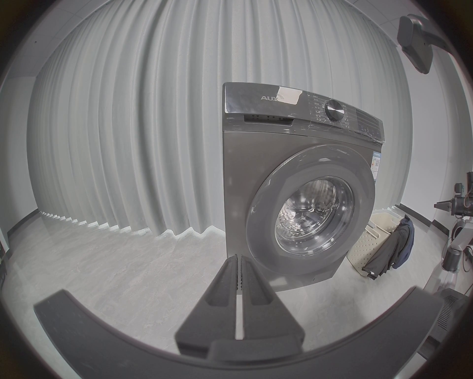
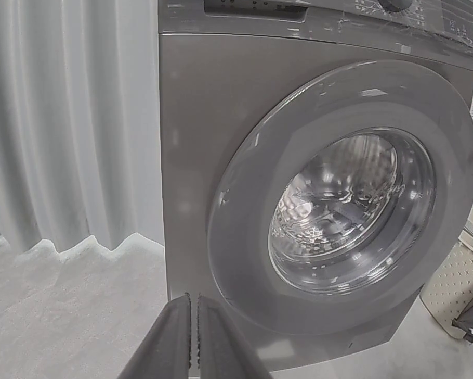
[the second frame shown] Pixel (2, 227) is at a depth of 806 millimetres.
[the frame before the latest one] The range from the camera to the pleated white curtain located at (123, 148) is 735 millimetres.
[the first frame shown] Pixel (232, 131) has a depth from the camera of 290 millimetres.
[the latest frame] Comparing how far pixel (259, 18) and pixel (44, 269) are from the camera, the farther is pixel (44, 269).
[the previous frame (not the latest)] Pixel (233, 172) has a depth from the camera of 326 millimetres.
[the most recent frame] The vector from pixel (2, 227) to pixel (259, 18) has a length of 1128 millimetres.
